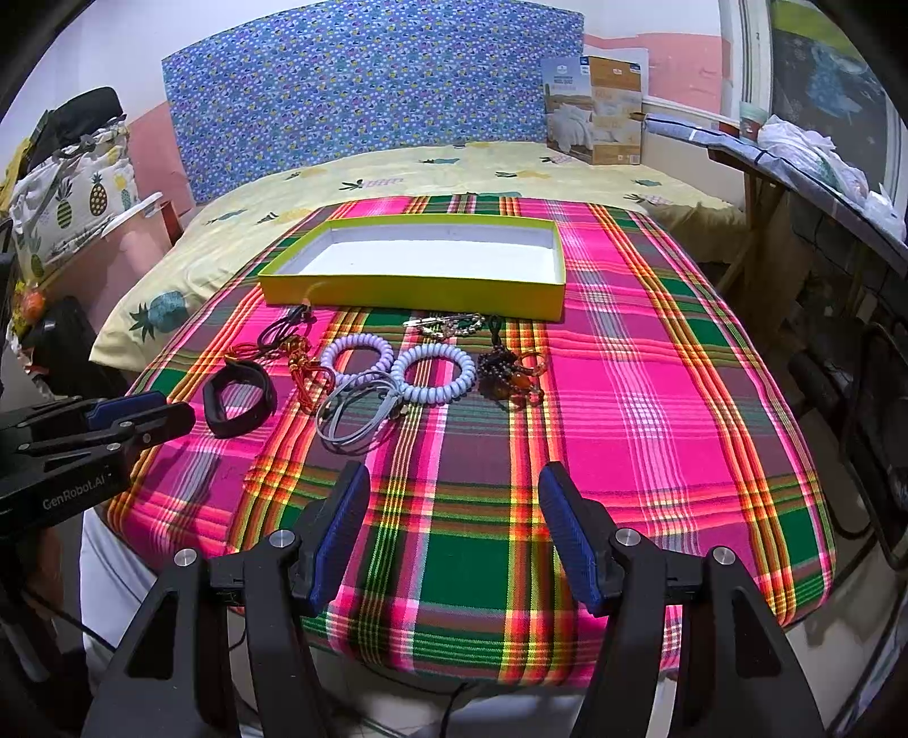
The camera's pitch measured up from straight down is 47 degrees.
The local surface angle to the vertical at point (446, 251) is 89 degrees.
